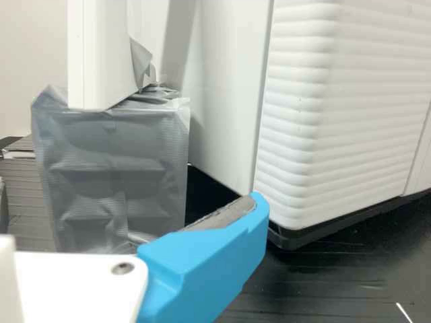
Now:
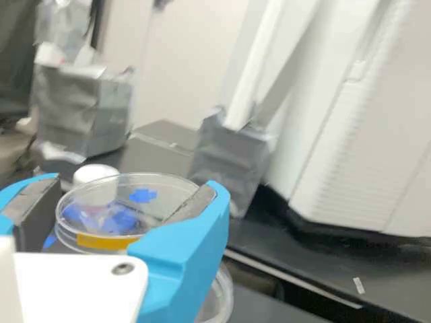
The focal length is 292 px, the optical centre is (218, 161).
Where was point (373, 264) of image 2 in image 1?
[407, 253]
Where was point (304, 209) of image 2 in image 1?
[280, 214]
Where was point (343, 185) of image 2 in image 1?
[335, 150]
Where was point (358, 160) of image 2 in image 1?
[351, 96]
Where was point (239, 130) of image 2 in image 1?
[110, 109]
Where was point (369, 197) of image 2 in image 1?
[378, 154]
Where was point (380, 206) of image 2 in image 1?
[396, 161]
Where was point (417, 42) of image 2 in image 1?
out of view
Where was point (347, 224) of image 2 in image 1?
[355, 208]
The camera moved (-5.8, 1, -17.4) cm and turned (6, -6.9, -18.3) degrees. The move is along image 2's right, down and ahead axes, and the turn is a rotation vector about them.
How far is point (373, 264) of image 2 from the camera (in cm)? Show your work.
Match in image 1: (407, 253)
Lens distortion: small
With the camera's turn undone = (407, 253) rotated by (-6, 6.9, 18.3) degrees = (422, 367)
Shift in y = 367 − 264 = 103 px
Pixels from centre = 367 − 161 = 206 px
Depth = (focal length × move down − pixels from centre × move ahead) / shift = (292 × 1 − 206 × (-17.4)) / 103 = (292 − (-3584.4)) / 103 = 3876.4 / 103 = 37.6 cm
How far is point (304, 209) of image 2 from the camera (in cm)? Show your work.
Match in image 1: (280, 214)
Lens distortion: small
With the camera's turn undone = (280, 214) rotated by (-6, 6.9, 18.3) degrees = (293, 272)
Shift in y = 272 − 209 = 63 px
Pixels from centre = 272 − 161 = 111 px
Depth = (focal length × move down − pixels from centre × move ahead) / shift = (292 × 1 − 111 × (-17.4)) / 63 = (292 − (-1931.4)) / 63 = 2223.4 / 63 = 35.3 cm
